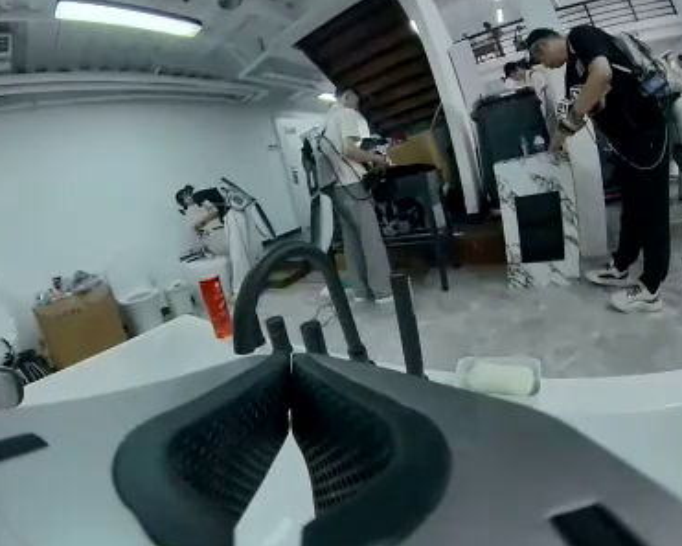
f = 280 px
**Question:** Give me the depth of point (109, 276). Give it in feet. Digits only.
**Answer:** 8

**Question:** Does the camera see point (74, 113) at a greater distance than point (221, 138)? Write 1 for yes and 0 for no.
**Answer:** 0

**Question:** camera to point (142, 228) longer than camera to point (534, 146)? Write 1 for yes and 0 for no.
**Answer:** 1

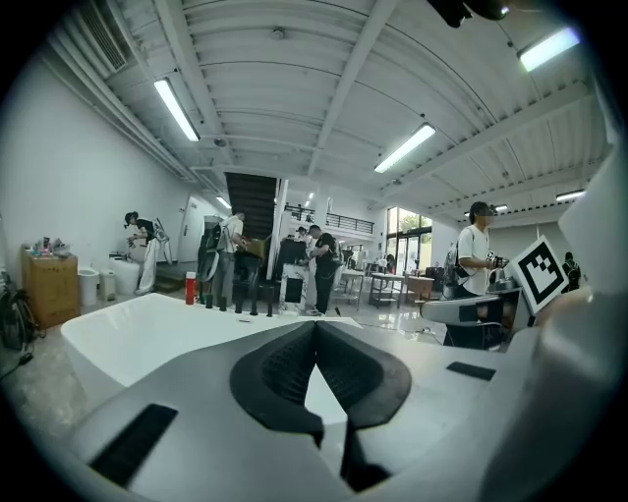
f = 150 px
**Question:** Give me the depth of point (230, 274). Give it in feet. Digits only.
**Answer:** 8

**Question:** Does the camera see point (268, 131) at a greater distance than point (277, 293)? Write 1 for yes and 0 for no.
**Answer:** 0

**Question:** camera to point (314, 164) longer than camera to point (298, 251)? Write 1 for yes and 0 for no.
**Answer:** 0

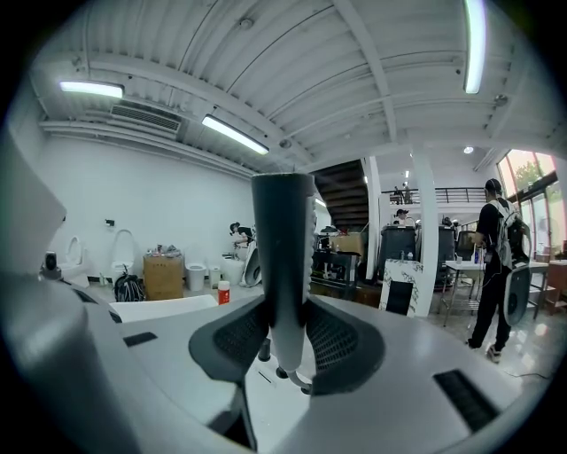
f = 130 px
**Question:** Give me the depth of point (180, 180). Give it in feet. Digits only.
**Answer:** 9

**Question:** Does the camera see point (371, 240) at a greater distance than point (193, 245)? Write 1 for yes and 0 for no.
**Answer:** 0

**Question:** camera to point (200, 238) longer than camera to point (287, 115)? Write 1 for yes and 0 for no.
**Answer:** 1

